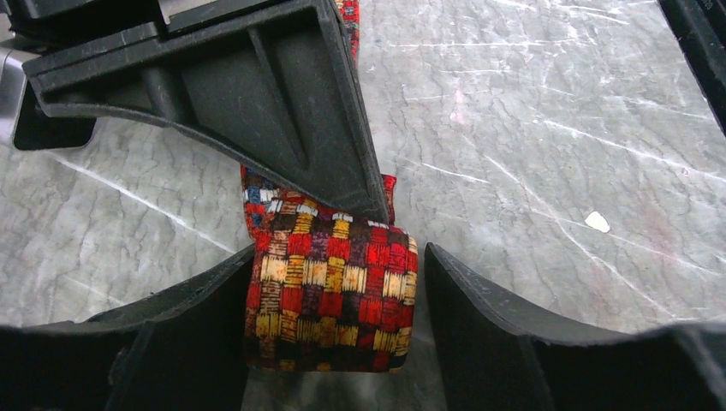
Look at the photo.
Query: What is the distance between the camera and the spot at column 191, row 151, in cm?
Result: About 18.4 centimeters.
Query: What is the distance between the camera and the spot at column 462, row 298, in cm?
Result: About 9.3 centimeters.
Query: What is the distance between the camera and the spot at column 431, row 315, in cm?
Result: About 12.9 centimeters.
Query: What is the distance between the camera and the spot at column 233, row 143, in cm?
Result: About 12.7 centimeters.
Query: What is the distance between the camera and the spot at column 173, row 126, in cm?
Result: About 11.9 centimeters.
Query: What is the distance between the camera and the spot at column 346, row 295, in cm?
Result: About 10.6 centimeters.
